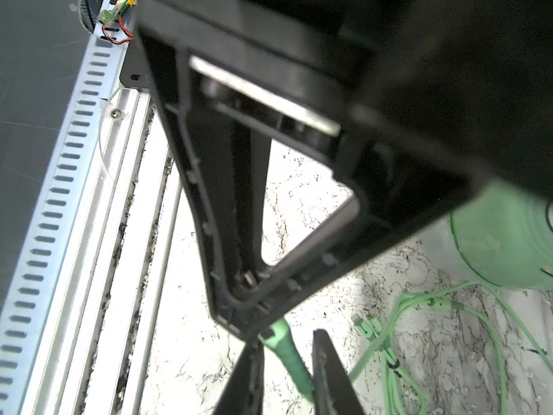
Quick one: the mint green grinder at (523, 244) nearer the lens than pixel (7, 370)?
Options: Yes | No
Yes

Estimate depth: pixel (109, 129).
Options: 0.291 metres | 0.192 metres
0.291 metres

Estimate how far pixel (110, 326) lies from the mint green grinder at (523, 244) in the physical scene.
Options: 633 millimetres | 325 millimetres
325 millimetres

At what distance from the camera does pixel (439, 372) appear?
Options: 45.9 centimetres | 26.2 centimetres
26.2 centimetres

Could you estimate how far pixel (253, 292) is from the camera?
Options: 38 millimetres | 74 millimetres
74 millimetres

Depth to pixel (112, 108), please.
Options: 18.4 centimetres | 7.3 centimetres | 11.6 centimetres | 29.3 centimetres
29.3 centimetres

